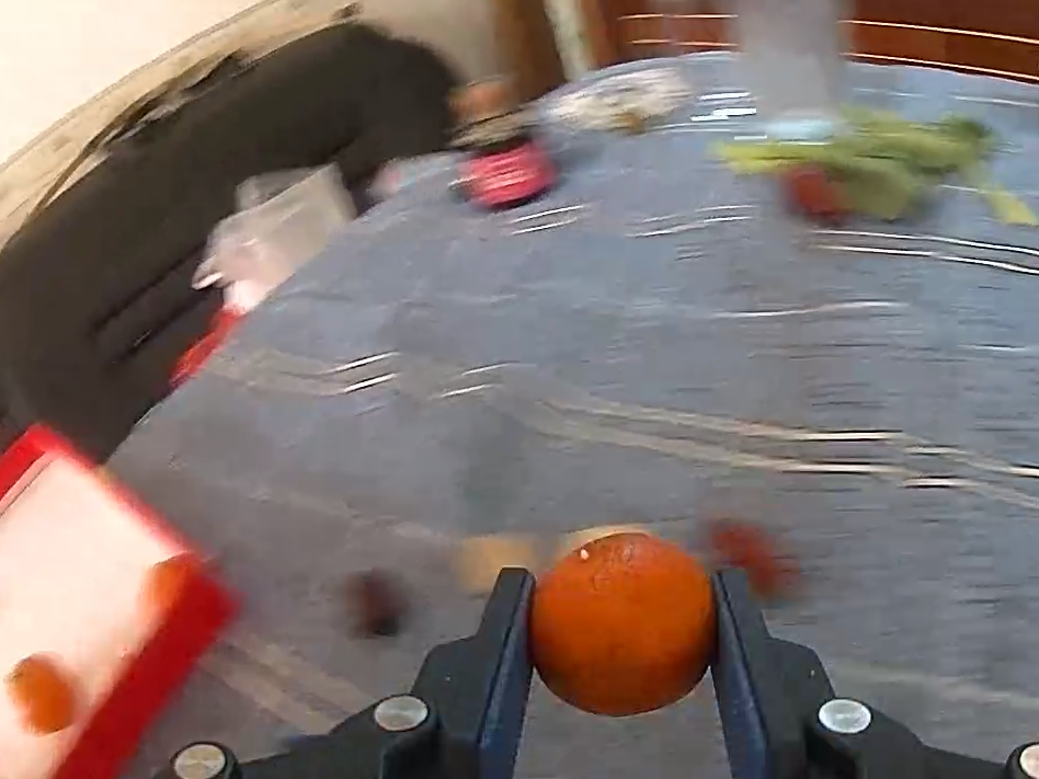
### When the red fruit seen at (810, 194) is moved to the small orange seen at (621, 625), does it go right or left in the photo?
Left

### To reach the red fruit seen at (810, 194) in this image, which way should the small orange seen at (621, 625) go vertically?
Up

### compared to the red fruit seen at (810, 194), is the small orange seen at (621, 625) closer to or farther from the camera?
Closer

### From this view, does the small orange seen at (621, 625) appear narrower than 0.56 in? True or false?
False

